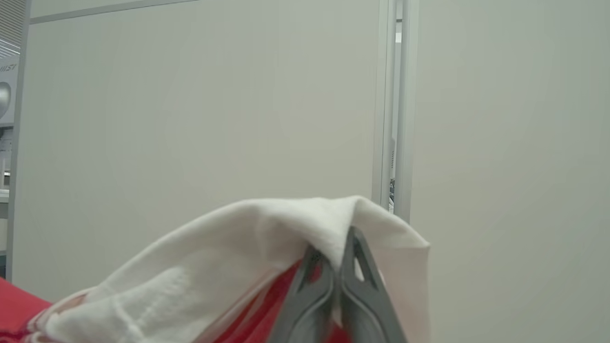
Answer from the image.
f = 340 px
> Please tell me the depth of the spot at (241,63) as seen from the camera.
0.819 metres.
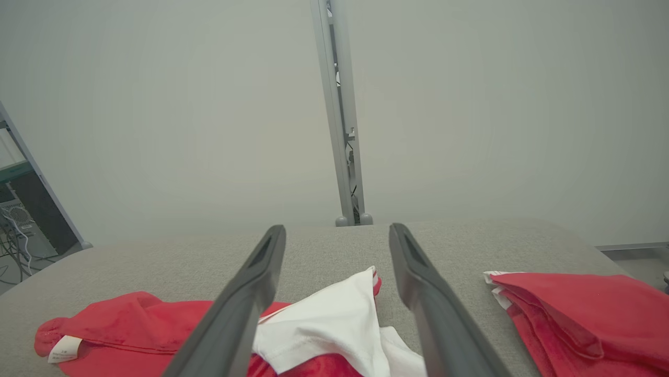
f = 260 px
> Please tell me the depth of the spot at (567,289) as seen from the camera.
0.236 metres.
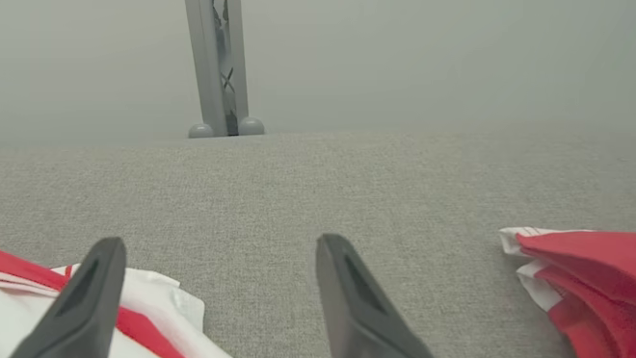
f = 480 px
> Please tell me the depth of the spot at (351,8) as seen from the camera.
0.653 metres.
